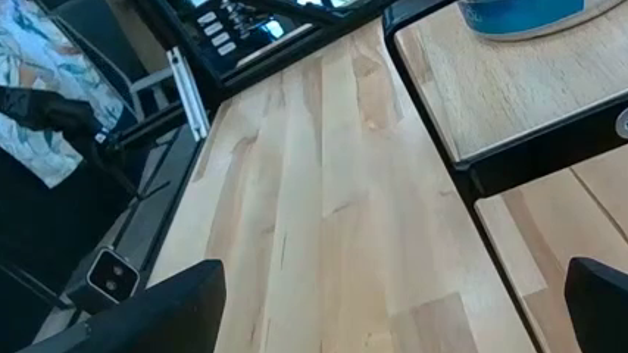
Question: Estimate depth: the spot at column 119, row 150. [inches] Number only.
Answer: 36.4

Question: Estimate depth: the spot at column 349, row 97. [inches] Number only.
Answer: 21.8

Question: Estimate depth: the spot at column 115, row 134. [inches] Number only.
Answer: 37.6

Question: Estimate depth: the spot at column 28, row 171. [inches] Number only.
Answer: 103.4

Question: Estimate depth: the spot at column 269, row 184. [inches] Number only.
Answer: 19.4

